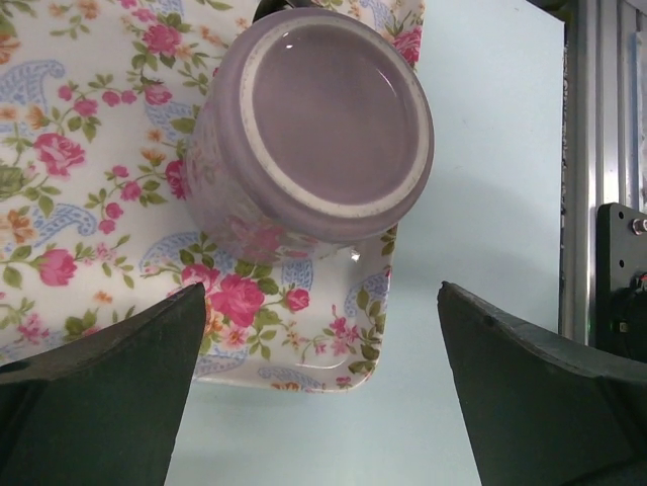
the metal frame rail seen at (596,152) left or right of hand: right
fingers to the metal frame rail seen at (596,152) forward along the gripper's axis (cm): 18.7
